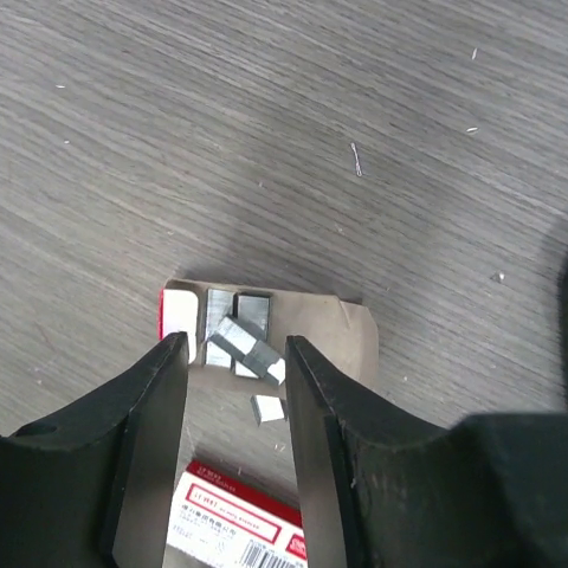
How far from the camera would you say the red-and-white box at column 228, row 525 is? Approximately 20.0 cm
What is the lateral distance, with direction, from the gripper tips to the red-and-white box? 0.3 cm to the left
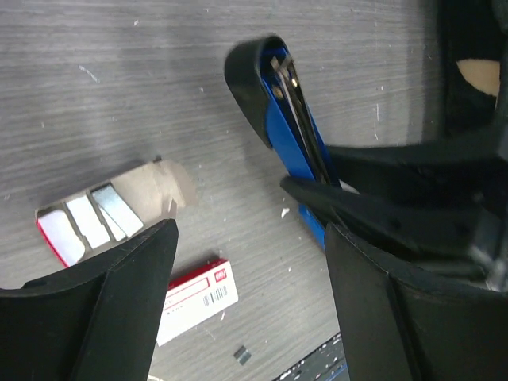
How far from the camera would you say the red-and-white box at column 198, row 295 is? Approximately 23.0 cm
What is the lateral distance, with direction, from the gripper tips to the red-and-white box? 3.9 cm to the left
